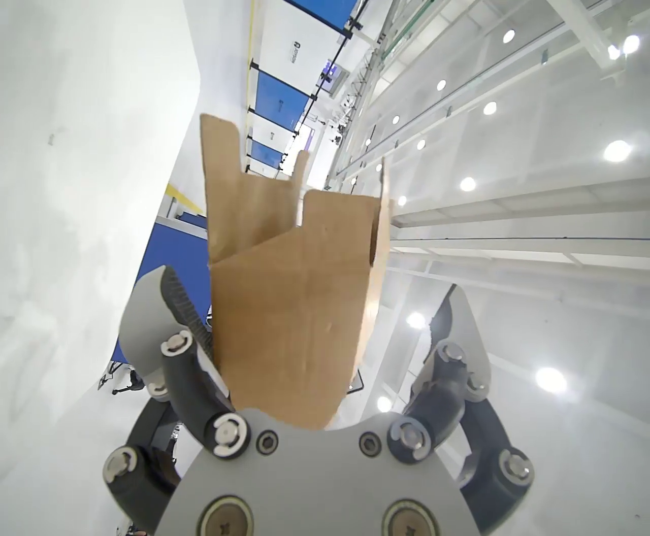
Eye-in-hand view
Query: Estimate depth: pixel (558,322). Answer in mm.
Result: Depth: 3930 millimetres.
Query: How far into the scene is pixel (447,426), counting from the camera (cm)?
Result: The depth is 6.7 centimetres.
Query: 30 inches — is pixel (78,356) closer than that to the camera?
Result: yep
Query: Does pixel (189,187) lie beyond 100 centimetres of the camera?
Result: yep
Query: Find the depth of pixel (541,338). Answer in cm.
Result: Its depth is about 411.0 centimetres.
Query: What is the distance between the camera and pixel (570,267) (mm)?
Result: Maybe 3857 millimetres.
